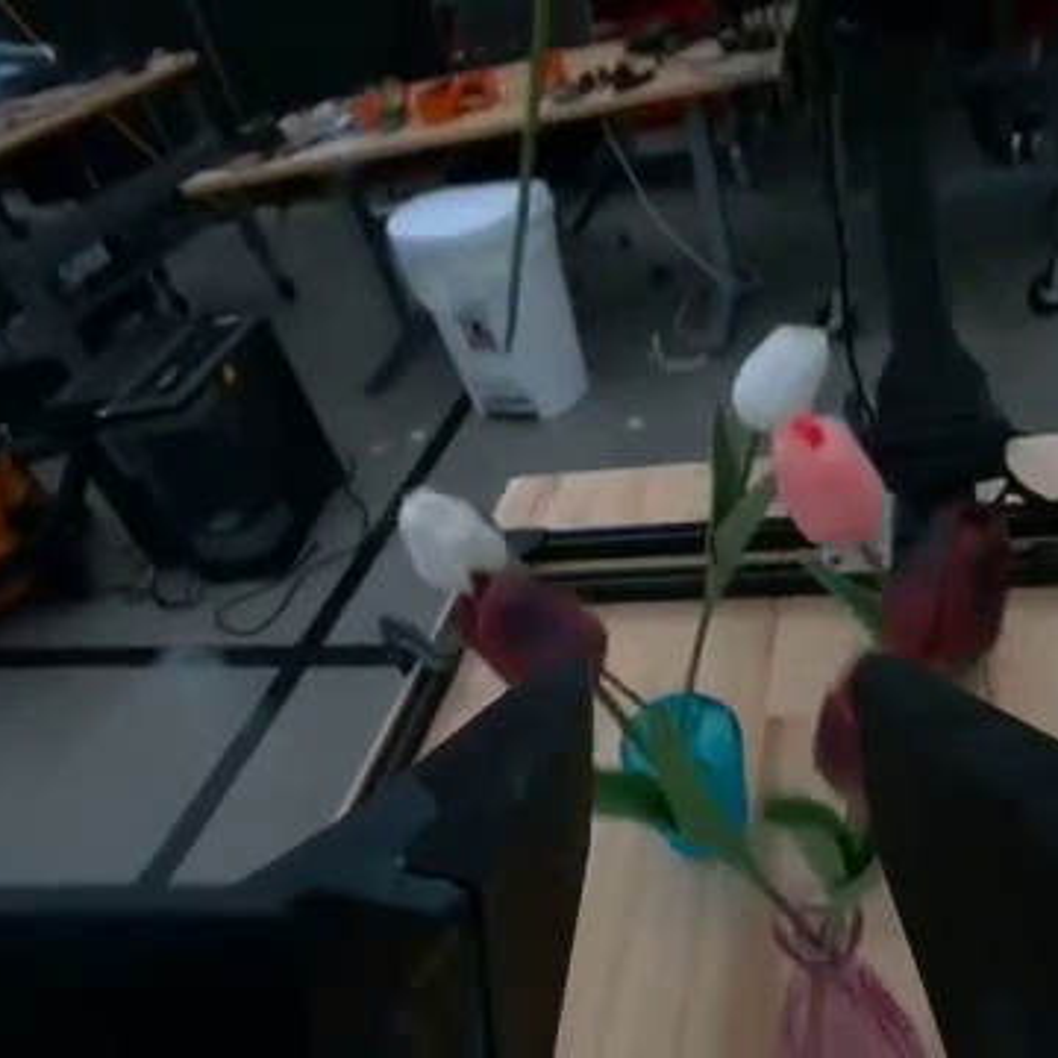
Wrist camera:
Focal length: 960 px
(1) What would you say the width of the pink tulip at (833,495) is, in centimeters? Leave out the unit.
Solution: 3.0
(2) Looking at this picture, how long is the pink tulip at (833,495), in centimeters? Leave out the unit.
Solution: 4.6
